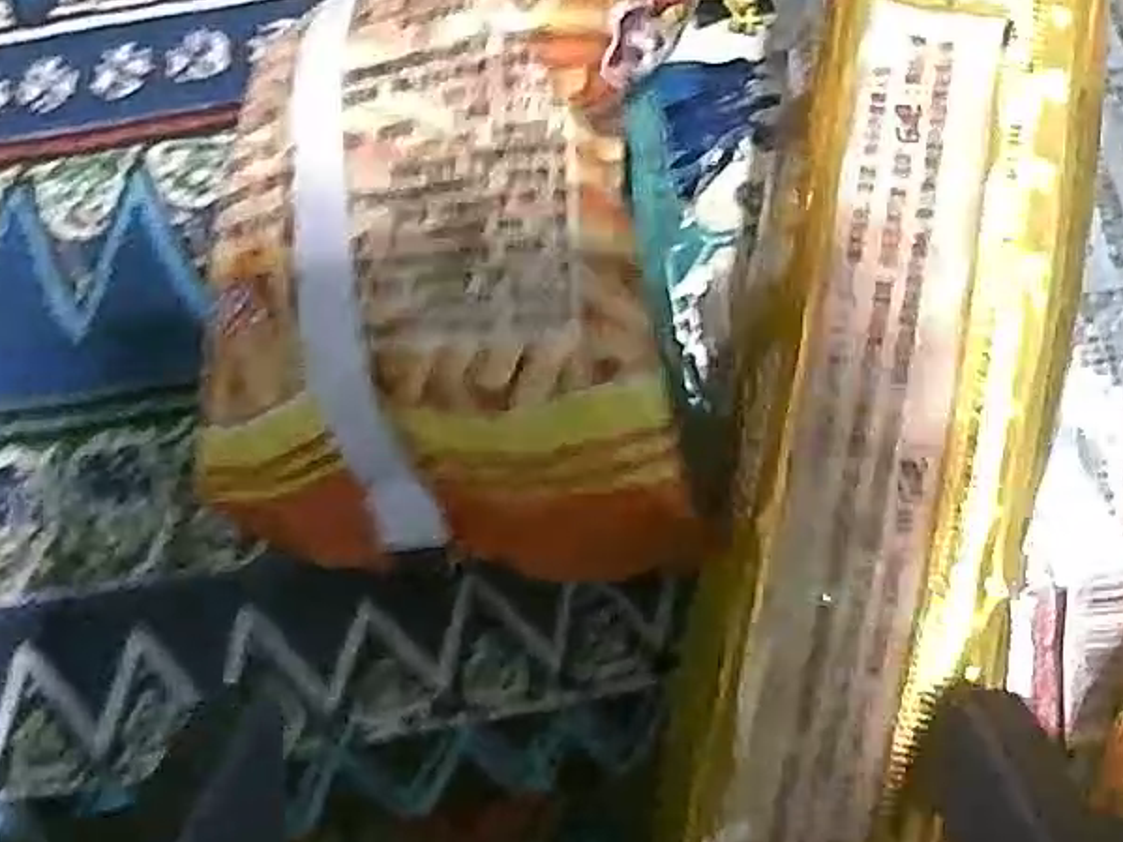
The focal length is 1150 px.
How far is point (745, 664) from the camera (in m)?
0.13
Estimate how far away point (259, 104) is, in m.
0.15
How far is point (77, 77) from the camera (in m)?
0.19
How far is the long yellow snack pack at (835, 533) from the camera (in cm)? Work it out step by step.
Actual size ≈ 3.4 cm
Endpoints: (733, 512), (1019, 571)
Size in the image = √((1019 − 733)² + (571 − 512)²) = 292 px
Depth = focal length × actual size / size in the image = 1150 × 3.4 / 292 = 13.4 cm
